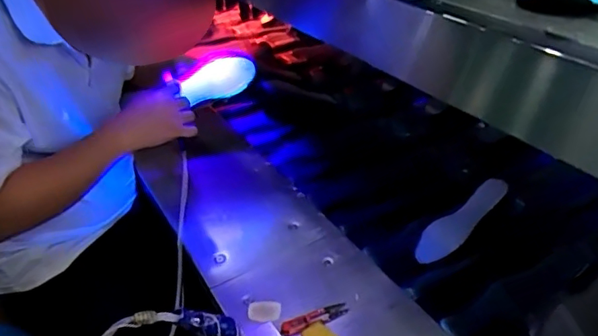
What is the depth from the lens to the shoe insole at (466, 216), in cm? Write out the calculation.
Opposite edges: (415, 258), (508, 186)
Real span across the line of sight ~ 20.9 cm
Apparent span = sqrt((508 - 415)**2 + (258 - 186)**2) = 118 px
Focal length ~ 510 px
Depth = focal length * real span / apparent span = 510 * 20.9 / 118 = 90.3 cm
